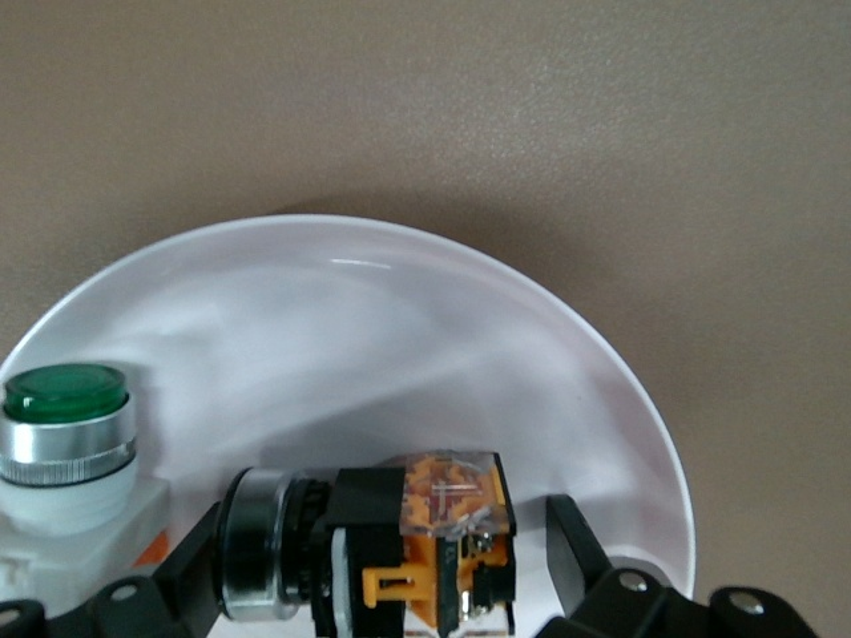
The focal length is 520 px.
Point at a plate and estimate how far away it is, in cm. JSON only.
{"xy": [297, 342], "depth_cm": 13.3}
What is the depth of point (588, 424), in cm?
13.4
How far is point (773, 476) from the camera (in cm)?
14.4
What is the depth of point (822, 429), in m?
0.14
